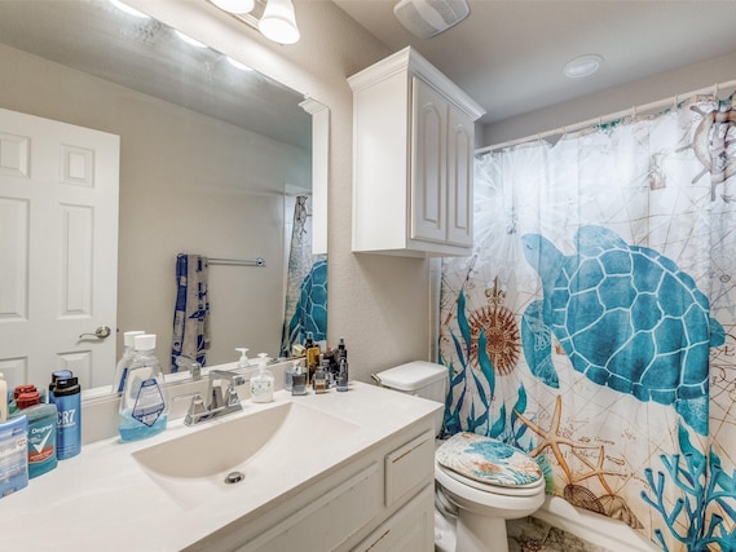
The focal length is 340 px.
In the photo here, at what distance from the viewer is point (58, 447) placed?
0.74m

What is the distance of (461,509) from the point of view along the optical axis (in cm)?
139

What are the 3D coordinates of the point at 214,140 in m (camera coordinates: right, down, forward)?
(-0.48, -0.42, 1.09)

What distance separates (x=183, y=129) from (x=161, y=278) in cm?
44

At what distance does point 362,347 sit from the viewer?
59.5 inches

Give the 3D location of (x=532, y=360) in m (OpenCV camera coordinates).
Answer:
(0.82, 0.42, 1.69)

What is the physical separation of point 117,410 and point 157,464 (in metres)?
0.18

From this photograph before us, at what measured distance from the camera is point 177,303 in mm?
1010

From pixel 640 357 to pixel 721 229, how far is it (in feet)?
1.95

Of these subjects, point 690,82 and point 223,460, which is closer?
point 223,460

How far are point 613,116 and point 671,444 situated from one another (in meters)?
1.41

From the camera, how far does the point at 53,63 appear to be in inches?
31.7

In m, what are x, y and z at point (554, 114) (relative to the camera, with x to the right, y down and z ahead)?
(1.20, -1.04, 2.17)

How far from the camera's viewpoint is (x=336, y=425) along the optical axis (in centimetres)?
98

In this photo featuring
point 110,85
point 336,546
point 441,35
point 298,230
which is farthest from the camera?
point 441,35

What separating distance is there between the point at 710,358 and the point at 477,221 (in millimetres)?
1148

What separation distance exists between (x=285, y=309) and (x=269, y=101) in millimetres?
744

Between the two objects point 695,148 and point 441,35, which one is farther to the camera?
point 441,35

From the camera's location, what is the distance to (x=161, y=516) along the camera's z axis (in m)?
0.57

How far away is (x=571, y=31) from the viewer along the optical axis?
1.52 meters

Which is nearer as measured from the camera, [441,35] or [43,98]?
[43,98]

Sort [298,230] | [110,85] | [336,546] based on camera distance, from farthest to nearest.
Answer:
[298,230] > [110,85] > [336,546]

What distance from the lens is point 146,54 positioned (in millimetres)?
966
